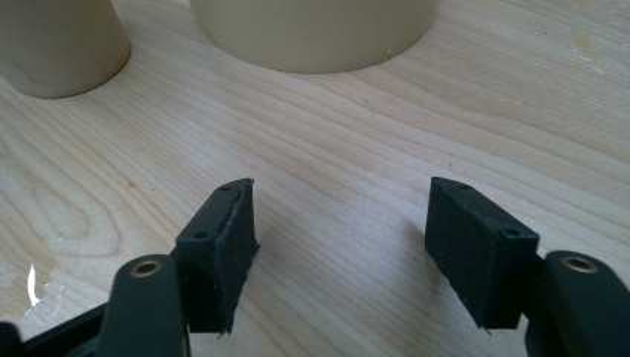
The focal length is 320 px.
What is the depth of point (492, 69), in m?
0.151
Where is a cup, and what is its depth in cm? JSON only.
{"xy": [57, 45], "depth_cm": 12.3}
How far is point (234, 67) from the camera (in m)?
0.151
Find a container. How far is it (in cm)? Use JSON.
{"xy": [312, 34], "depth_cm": 13.4}
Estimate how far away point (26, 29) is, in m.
0.115
